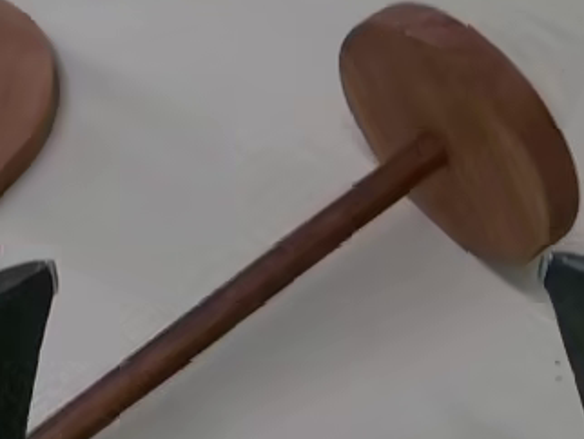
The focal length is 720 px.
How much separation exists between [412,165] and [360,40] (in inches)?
1.63

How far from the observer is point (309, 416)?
20.5 cm

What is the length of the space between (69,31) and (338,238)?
17.1 centimetres

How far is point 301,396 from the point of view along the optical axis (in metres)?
0.209

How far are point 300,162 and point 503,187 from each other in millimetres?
83

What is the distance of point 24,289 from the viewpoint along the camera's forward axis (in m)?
0.087

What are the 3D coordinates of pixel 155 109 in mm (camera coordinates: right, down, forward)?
(-54, -43, 278)

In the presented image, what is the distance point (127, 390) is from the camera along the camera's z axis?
0.590 ft

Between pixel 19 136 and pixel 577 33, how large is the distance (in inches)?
9.06

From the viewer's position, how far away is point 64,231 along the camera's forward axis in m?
0.248

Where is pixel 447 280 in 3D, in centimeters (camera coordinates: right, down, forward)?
(4.9, 1.9, 23.5)

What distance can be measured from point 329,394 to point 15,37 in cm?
19.6

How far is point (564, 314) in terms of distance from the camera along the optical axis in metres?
0.100

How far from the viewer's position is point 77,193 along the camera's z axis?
0.257 meters

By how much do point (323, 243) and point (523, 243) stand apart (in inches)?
2.22

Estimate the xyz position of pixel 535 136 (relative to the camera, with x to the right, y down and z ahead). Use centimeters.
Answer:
(6.0, -2.1, 18.4)

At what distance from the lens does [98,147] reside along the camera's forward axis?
268 millimetres

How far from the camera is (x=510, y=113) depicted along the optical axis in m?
0.184
